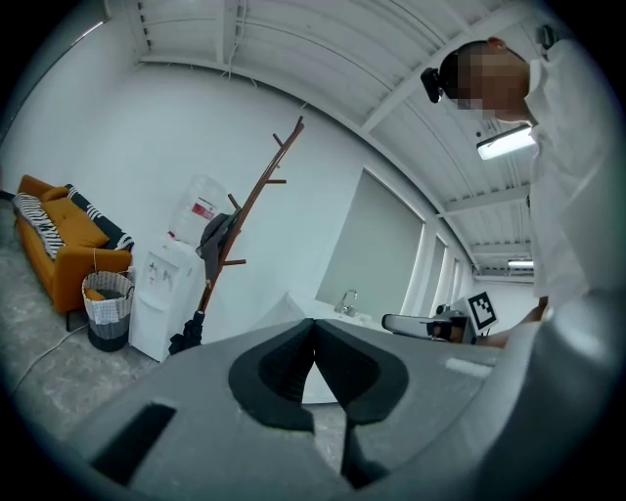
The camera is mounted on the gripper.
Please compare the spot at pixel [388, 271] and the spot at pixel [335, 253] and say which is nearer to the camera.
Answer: spot at pixel [335, 253]
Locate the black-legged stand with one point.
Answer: not visible
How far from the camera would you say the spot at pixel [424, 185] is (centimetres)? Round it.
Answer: 178
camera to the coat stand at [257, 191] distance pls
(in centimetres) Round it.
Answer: 58
